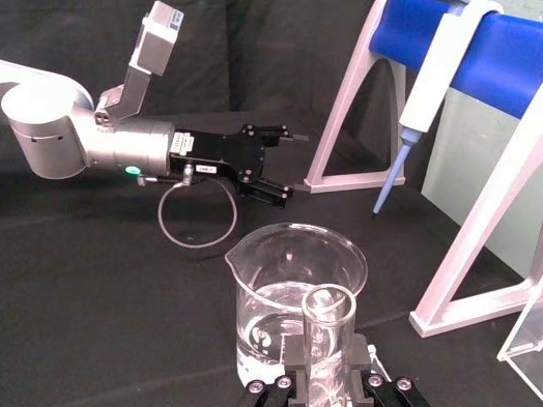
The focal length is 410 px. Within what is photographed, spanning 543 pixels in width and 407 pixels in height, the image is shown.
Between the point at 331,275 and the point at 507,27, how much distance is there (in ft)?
0.826

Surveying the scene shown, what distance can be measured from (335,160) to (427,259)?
0.269 m

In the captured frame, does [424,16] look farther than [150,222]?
No

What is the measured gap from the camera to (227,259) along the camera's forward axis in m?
0.280

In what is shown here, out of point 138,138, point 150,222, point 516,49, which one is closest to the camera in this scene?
point 516,49

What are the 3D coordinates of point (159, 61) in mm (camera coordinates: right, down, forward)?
(-89, -113, 333)

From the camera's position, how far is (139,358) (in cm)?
34.8

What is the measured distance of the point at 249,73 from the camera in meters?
0.856

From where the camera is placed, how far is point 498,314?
1.322 ft

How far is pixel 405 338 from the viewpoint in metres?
0.382

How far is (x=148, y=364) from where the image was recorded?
34.3cm

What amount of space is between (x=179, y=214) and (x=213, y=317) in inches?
7.07

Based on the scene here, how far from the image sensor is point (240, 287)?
25.9 cm

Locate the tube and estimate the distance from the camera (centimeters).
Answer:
[326,356], 13.8 centimeters

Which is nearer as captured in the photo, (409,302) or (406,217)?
(409,302)

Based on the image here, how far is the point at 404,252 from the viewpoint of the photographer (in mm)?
498

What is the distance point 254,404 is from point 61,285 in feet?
1.167

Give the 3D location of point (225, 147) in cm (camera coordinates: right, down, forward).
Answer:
(-4.8, -5.9, 43.9)
